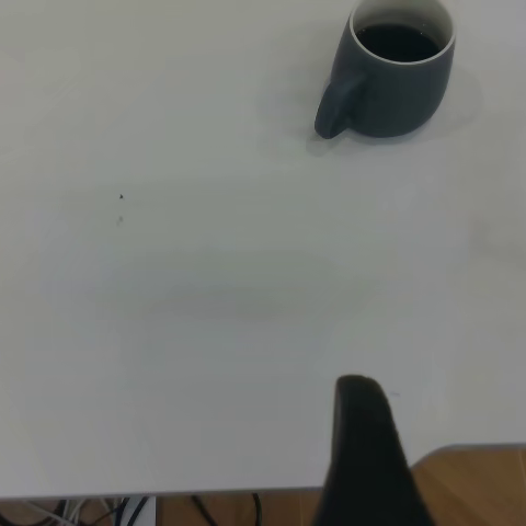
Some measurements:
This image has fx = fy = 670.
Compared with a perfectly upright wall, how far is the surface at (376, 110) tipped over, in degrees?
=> 2°.
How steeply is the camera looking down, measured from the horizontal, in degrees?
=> 63°.
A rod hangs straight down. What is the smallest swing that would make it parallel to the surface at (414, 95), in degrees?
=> 0°.
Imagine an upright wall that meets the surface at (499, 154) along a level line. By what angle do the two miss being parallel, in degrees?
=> 90°.
